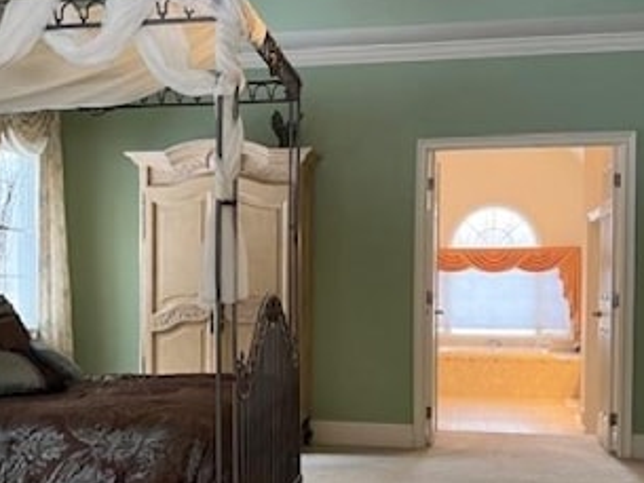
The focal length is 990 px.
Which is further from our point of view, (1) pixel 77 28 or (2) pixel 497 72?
(2) pixel 497 72

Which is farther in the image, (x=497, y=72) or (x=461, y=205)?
(x=461, y=205)

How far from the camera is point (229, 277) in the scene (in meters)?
3.56

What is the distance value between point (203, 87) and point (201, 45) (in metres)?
0.36

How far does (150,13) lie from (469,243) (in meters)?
8.75

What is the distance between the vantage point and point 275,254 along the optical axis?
617 centimetres

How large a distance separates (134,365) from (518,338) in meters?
5.79

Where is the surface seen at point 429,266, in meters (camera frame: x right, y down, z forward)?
(0.71, 0.17, 6.71)

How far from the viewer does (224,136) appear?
353 centimetres

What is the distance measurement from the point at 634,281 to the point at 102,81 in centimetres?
379

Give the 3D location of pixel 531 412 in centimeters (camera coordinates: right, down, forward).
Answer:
(180, 149, 872)

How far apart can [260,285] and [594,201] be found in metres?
2.92

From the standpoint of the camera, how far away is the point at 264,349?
13.2ft

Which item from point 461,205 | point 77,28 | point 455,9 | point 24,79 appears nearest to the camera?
point 77,28

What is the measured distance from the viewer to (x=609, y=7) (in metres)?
6.06

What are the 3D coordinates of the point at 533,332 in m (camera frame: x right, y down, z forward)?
(2.40, 1.05, 11.59)

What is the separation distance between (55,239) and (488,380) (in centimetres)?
503

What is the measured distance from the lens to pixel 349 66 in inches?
267

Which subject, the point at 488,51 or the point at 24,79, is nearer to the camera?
the point at 24,79

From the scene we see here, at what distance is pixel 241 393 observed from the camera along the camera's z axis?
11.7ft

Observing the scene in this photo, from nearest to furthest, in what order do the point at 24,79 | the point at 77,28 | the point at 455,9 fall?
the point at 77,28 → the point at 24,79 → the point at 455,9

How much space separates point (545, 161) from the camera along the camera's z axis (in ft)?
38.3

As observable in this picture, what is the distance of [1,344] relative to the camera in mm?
4381
